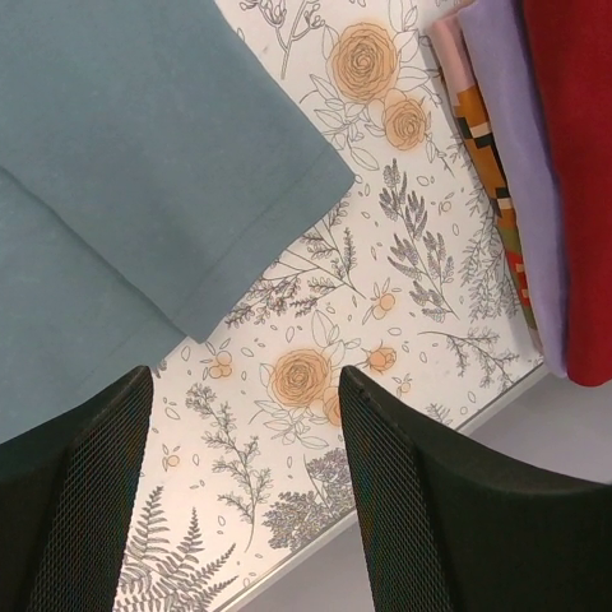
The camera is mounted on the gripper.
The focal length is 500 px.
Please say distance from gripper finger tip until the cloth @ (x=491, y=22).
About 8.2 inches.

